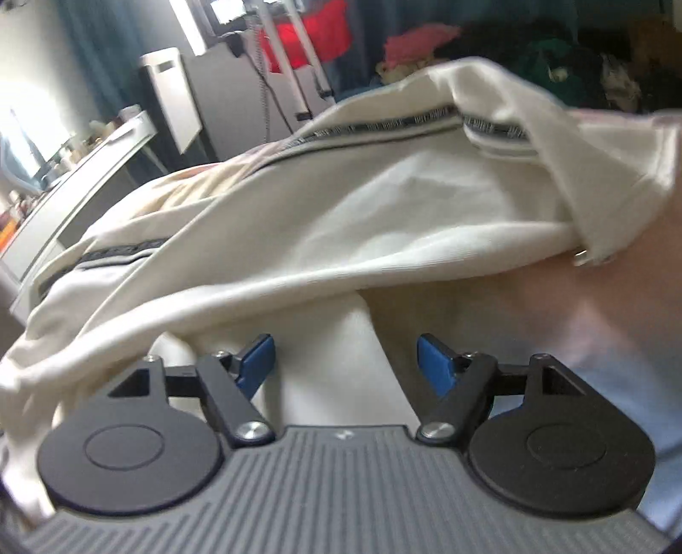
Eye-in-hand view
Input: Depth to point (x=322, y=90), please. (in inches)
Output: The camera is 35.3 inches from point (x=322, y=90).
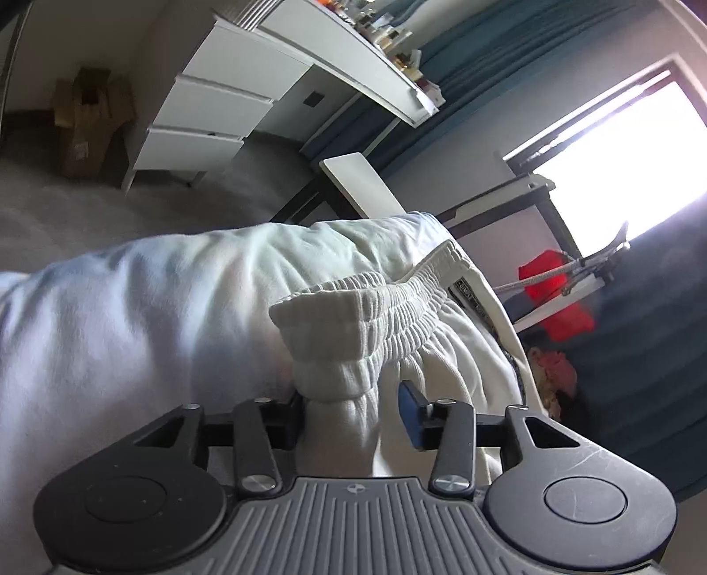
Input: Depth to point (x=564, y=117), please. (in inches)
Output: The camera is 50.3 inches from point (x=564, y=117).
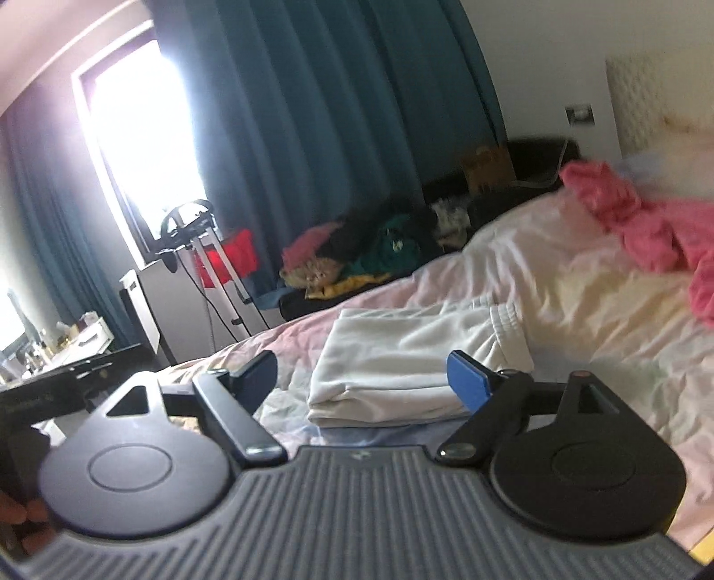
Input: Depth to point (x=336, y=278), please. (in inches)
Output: The camera is 58.3 inches from point (x=336, y=278).
